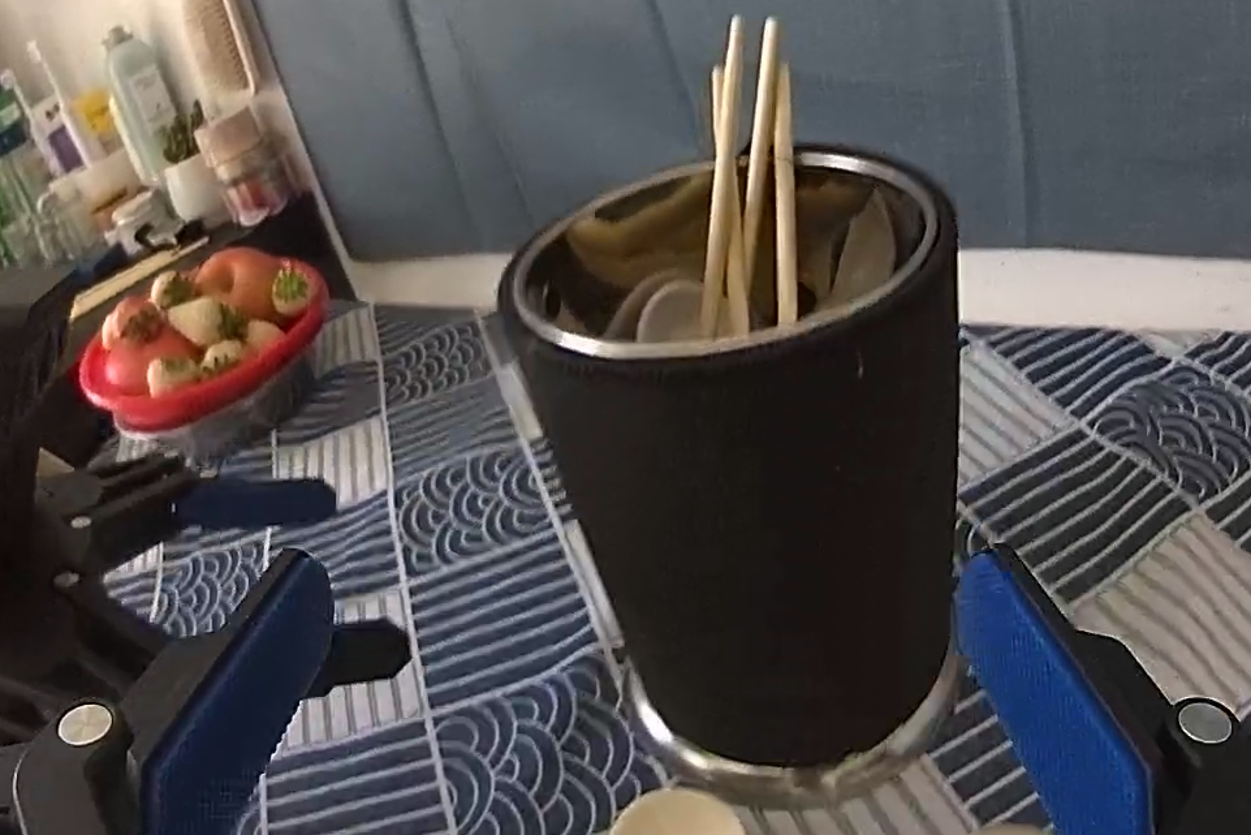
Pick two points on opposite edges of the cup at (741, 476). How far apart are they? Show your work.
Actual size ≈ 9.0 cm
Opposite edges: (562, 480), (954, 472)
Apparent size = √((954 - 562)² + (480 - 472)²) = 392 px
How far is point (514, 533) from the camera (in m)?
0.34
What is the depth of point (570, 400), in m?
0.16
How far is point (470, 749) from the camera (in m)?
0.25
